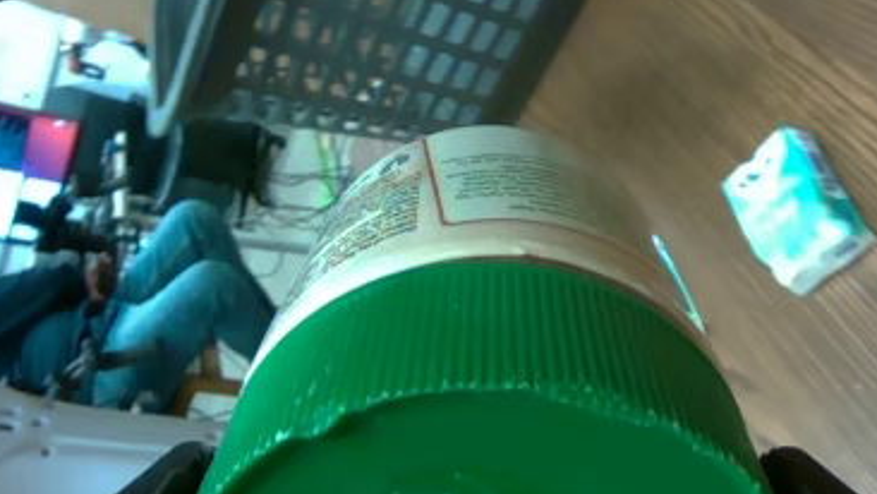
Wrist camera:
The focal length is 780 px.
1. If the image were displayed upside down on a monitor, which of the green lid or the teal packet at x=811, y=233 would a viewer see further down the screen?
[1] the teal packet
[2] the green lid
[1]
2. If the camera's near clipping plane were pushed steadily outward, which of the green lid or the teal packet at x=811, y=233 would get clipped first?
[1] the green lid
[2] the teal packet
[1]
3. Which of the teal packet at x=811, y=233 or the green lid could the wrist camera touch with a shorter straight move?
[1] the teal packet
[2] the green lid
[2]
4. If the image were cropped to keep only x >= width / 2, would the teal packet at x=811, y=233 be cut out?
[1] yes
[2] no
[2]
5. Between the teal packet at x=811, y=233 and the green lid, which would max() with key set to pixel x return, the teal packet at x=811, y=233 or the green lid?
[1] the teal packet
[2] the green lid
[1]
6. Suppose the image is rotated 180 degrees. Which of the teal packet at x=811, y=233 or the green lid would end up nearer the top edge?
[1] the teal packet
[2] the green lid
[2]
